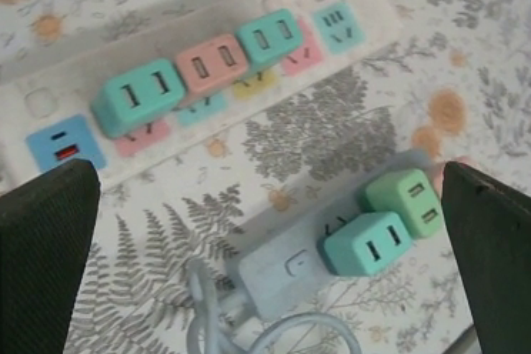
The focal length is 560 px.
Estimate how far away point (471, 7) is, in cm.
52.1
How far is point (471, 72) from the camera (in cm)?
50.1
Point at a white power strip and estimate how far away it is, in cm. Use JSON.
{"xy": [37, 117], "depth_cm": 31.0}
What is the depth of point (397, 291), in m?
0.414
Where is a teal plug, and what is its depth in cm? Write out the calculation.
Position in the image: (371, 241)
Endpoints: (330, 270), (401, 222)
Apparent size = √((401 − 330)² + (270 − 222)²) = 86 px
Actual size ≈ 5.4 cm
Depth = focal length × actual size / apparent size = 560 × 5.4 / 86 = 35.2 cm
